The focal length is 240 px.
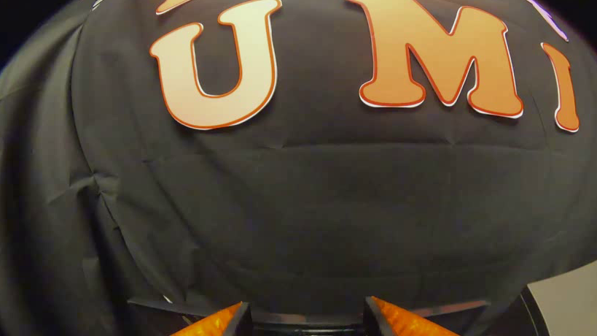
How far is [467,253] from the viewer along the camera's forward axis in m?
0.429

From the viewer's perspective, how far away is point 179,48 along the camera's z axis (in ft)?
1.330

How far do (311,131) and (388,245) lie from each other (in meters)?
0.324

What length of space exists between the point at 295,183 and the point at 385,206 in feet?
0.624

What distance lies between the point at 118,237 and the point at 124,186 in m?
0.177

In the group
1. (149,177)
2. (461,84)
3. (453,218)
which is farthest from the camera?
(149,177)

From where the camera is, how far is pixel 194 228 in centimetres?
57.6

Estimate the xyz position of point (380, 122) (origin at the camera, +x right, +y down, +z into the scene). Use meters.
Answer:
(0.144, -0.097, 0.394)

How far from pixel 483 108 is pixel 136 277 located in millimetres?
1052

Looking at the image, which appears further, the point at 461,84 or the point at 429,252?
the point at 429,252

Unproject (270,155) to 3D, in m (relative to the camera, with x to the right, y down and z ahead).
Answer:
(-0.056, -0.028, 0.461)

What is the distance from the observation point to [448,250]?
0.439 meters

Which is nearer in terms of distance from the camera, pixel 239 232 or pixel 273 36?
pixel 273 36

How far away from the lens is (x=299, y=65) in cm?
38.7

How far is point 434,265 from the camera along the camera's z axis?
1.507 ft

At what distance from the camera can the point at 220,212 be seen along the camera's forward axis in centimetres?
53.7

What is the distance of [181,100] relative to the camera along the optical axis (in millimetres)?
449
